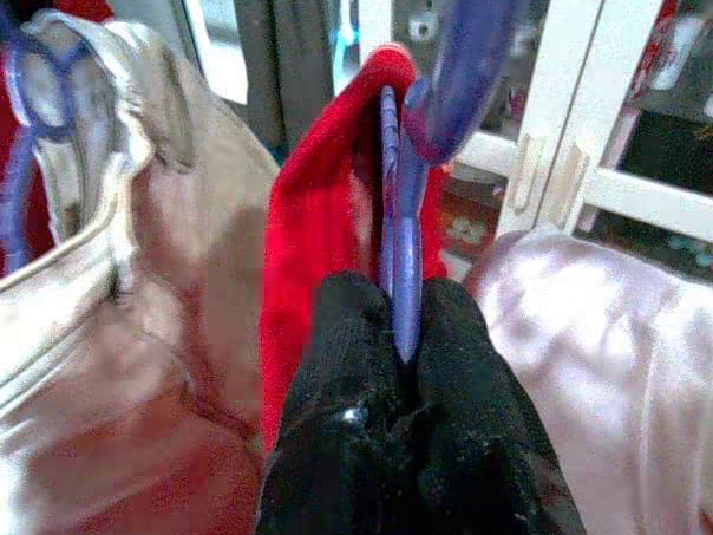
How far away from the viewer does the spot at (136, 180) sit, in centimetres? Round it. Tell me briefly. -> The spot at (136, 180) sits 23 cm from the camera.
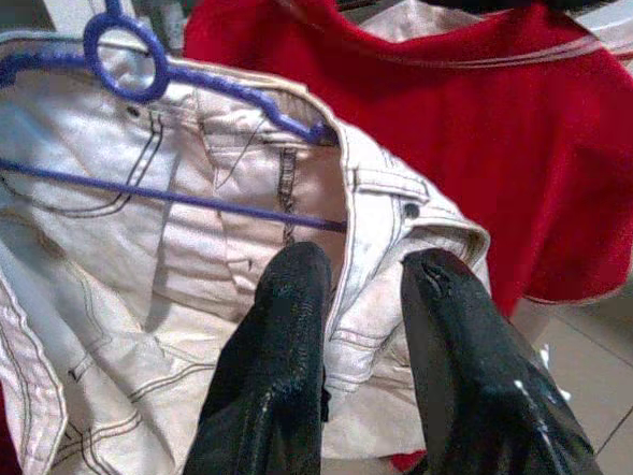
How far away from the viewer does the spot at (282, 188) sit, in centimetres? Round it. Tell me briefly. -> The spot at (282, 188) sits 24 cm from the camera.
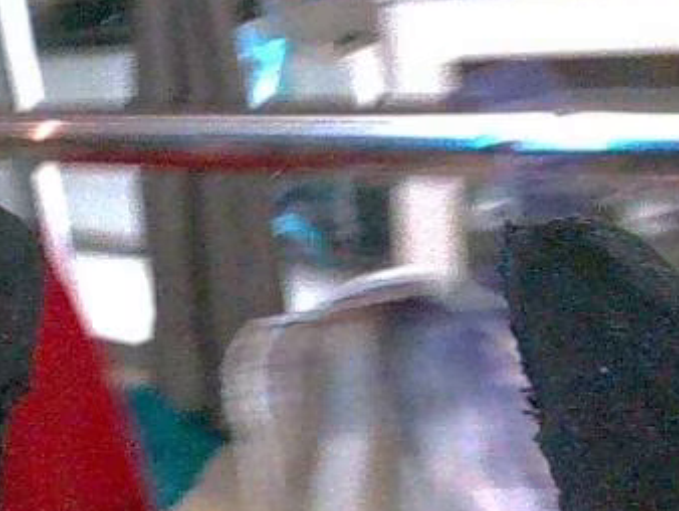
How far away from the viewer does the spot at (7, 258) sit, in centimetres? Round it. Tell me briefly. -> The spot at (7, 258) sits 8 cm from the camera.
